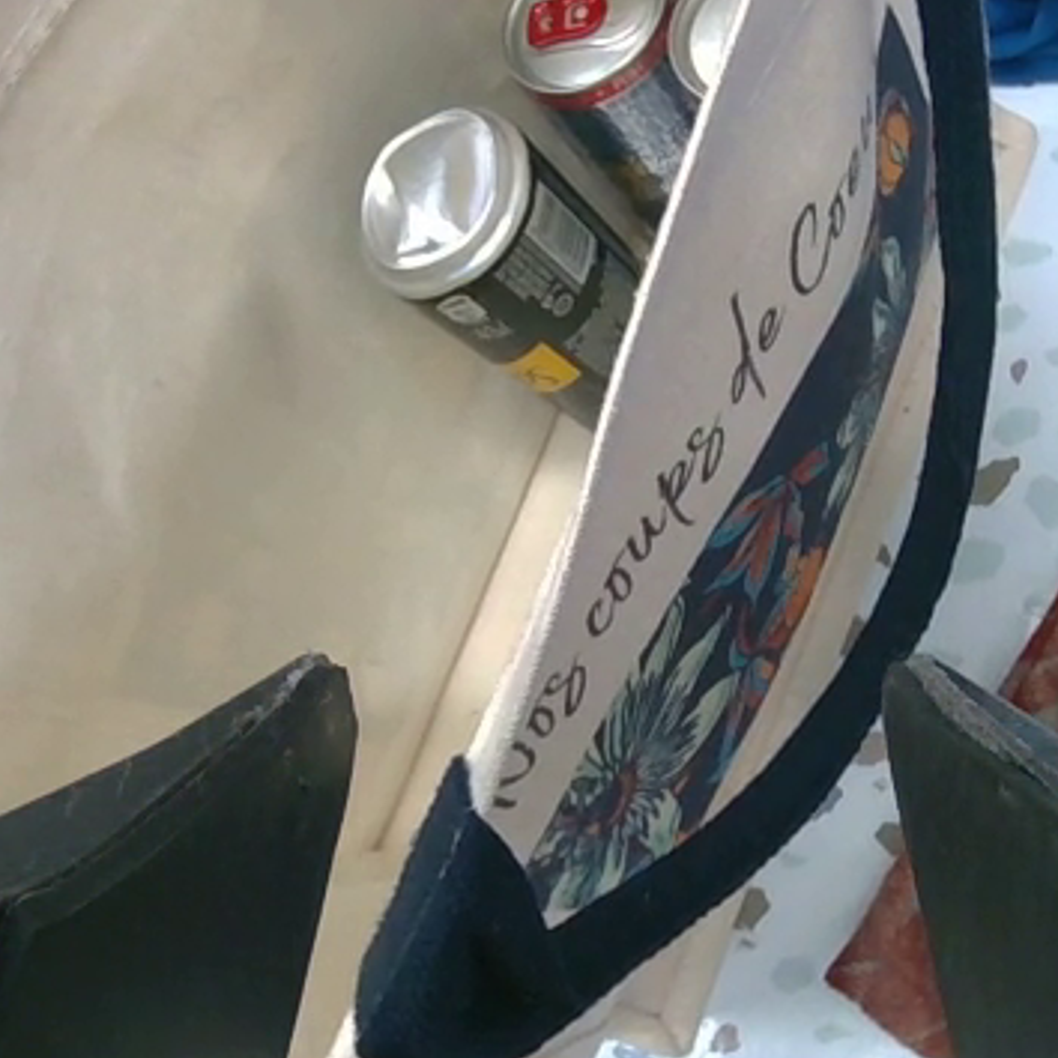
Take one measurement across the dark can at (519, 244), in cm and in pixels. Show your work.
Real size ≈ 5.2 cm
Endpoints: (455, 332), (567, 180)
Size in pixels = sqrt((567 - 455)^2 + (332 - 180)^2) = 189 px
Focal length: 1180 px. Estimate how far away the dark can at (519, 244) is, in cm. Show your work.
Distance from the camera = focal length * real size / size in pixels = 1180 * 5.2 / 189 = 32.5 cm
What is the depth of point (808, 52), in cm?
18.7
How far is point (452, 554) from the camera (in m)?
0.433
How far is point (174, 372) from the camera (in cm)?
31.5
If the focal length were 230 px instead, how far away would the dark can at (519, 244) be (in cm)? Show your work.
Distance from the camera = focal length * real size / size in pixels = 230 * 5.2 / 189 = 6.3 cm
